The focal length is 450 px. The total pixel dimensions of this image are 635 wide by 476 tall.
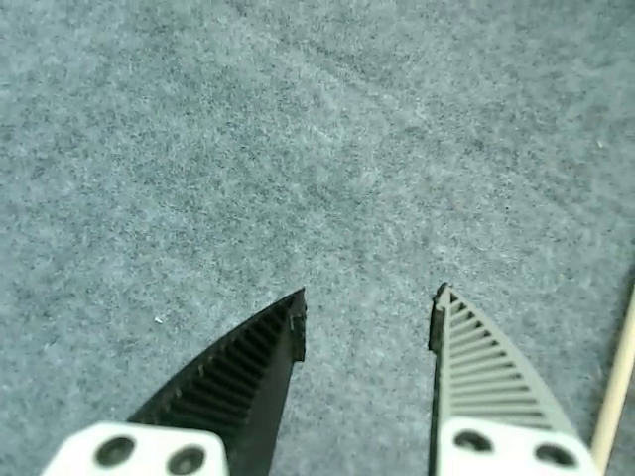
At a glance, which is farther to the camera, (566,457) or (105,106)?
(105,106)

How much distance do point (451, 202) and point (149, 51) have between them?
133 mm

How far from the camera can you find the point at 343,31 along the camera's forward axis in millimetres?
179

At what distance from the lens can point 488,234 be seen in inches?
6.70

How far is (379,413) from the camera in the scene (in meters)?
0.16

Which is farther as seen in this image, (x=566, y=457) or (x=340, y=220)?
(x=340, y=220)

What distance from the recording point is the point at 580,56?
17.7cm

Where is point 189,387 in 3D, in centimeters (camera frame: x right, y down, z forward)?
(-2.6, 3.0, 9.0)

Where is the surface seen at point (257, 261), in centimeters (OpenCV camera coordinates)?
(-2.3, 0.9, 17.0)

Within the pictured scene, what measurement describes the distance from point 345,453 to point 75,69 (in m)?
0.18

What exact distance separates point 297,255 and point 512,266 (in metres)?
0.08

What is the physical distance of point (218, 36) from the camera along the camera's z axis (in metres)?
0.18

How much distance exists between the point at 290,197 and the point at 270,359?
0.08 meters

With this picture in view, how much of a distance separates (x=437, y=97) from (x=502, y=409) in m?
0.13

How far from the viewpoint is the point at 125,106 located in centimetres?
17.7

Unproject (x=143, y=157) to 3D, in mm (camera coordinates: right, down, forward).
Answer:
(-67, -32, 175)

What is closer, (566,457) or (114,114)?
(566,457)

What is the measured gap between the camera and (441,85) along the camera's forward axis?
17.6 centimetres

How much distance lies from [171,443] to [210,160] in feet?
0.40

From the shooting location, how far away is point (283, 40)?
0.588 feet

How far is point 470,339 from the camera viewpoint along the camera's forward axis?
10.2cm
